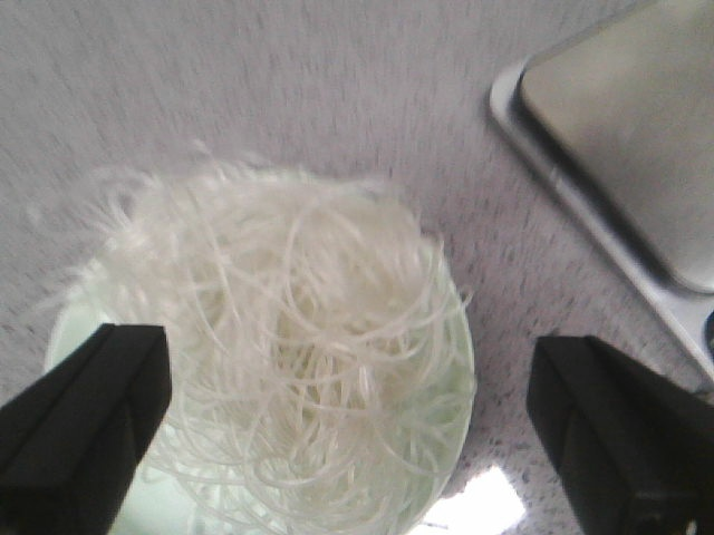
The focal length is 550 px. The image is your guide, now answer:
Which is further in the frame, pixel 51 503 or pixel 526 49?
pixel 526 49

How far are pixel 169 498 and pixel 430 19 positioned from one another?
29.4cm

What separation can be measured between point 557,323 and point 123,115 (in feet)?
0.853

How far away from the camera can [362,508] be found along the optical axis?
214 mm

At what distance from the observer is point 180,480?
0.230 meters

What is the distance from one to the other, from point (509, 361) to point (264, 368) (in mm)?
123

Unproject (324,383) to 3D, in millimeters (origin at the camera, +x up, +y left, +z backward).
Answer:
(-52, 12, -201)

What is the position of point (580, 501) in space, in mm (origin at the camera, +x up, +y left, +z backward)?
(-38, -33, -82)

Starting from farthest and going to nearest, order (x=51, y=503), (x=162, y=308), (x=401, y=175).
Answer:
1. (x=401, y=175)
2. (x=162, y=308)
3. (x=51, y=503)

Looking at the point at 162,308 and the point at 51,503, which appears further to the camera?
the point at 162,308

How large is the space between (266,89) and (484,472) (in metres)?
0.232

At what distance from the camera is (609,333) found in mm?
266

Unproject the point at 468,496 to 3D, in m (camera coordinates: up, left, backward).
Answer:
(-0.112, -0.049, -0.243)

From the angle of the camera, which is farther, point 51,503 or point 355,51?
point 355,51

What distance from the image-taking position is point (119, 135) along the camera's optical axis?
307 mm

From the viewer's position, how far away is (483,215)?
28.9 cm

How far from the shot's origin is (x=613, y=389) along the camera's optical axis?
0.086 m

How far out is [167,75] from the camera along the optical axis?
32.2 centimetres

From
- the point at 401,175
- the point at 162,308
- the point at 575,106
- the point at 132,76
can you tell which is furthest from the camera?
the point at 132,76

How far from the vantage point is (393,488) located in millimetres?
217

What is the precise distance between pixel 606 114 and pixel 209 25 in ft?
0.765

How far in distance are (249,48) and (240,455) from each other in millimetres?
232

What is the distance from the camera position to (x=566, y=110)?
269 millimetres
